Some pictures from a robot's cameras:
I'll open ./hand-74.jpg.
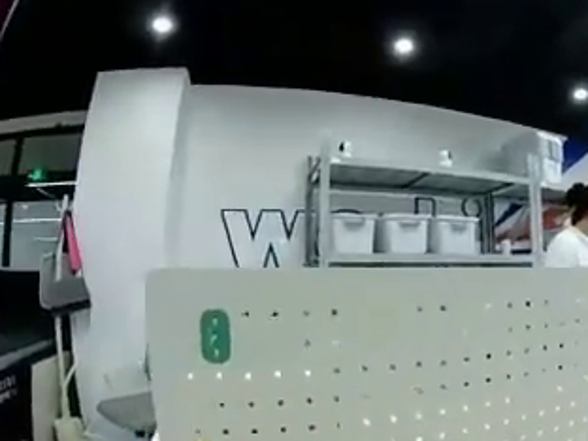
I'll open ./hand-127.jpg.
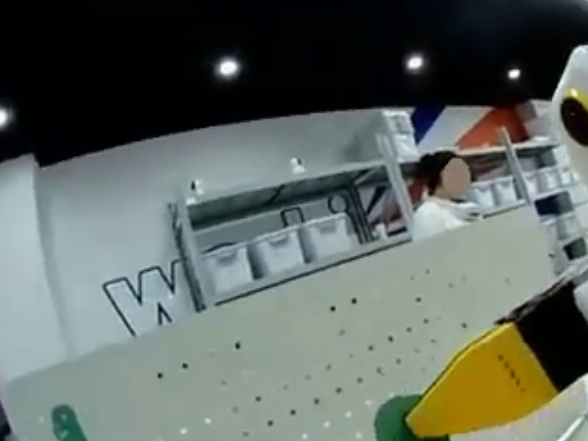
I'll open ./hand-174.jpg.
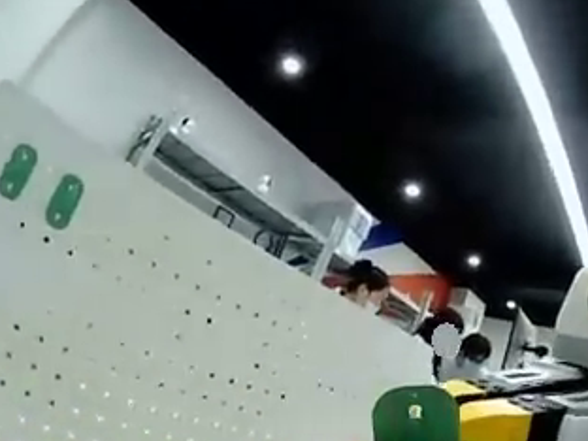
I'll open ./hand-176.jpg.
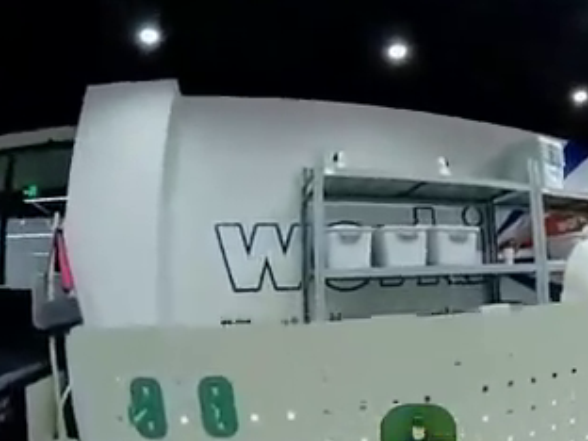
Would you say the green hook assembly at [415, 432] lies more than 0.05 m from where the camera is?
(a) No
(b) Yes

(b)

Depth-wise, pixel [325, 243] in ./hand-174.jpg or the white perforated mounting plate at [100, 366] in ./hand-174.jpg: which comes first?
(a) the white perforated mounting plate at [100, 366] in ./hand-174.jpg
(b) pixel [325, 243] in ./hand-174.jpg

(a)

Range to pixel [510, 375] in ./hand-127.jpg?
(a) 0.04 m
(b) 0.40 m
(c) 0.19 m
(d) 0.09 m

(d)

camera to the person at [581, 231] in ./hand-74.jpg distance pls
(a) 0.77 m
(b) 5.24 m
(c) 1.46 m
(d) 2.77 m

(c)

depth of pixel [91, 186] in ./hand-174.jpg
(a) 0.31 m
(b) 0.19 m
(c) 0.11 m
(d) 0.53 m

(a)

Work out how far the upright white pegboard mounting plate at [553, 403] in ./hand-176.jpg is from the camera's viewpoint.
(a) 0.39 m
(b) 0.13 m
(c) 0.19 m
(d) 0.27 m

(d)

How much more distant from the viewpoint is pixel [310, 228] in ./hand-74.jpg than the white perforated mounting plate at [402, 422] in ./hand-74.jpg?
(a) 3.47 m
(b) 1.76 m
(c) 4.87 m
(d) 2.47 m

(d)

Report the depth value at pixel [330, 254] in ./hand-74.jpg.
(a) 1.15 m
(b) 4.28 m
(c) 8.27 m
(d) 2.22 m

(d)

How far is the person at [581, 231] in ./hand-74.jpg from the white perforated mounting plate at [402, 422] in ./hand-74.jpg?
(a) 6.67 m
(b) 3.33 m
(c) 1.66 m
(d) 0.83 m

(c)

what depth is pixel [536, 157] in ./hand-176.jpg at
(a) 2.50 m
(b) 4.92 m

(a)

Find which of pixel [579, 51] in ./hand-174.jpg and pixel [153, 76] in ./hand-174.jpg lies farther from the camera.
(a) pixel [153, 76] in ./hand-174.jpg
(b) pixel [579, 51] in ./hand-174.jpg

(a)

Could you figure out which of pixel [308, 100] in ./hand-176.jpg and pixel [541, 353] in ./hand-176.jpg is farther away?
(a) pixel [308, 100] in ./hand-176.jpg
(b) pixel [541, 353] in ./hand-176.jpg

(a)

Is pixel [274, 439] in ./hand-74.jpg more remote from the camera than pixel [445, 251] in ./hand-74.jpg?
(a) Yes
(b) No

(b)

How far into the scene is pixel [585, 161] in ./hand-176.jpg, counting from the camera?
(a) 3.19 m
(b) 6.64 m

(a)

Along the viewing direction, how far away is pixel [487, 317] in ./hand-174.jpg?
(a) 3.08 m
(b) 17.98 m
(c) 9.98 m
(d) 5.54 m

(d)

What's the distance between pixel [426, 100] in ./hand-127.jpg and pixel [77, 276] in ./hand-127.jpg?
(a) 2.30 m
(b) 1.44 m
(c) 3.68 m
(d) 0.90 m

(c)

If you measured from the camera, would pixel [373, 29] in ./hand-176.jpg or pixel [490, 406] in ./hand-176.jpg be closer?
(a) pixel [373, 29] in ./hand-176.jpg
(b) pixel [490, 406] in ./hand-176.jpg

(b)

